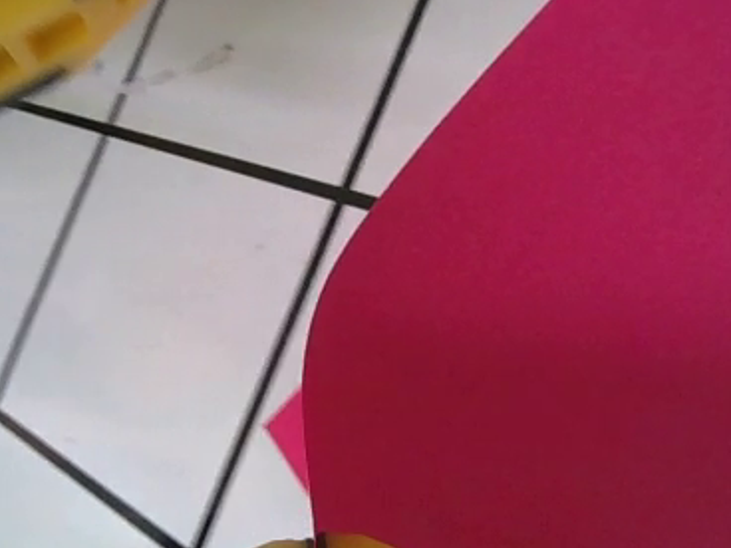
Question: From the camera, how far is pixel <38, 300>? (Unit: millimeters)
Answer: 250 millimeters

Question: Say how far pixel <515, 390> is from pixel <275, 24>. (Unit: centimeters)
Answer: 13.2 centimeters

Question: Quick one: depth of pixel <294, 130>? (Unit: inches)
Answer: 8.5 inches

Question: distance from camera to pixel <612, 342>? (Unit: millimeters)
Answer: 154 millimeters

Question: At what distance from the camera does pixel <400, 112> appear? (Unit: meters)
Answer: 0.200 meters

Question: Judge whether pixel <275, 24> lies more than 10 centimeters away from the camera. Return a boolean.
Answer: true

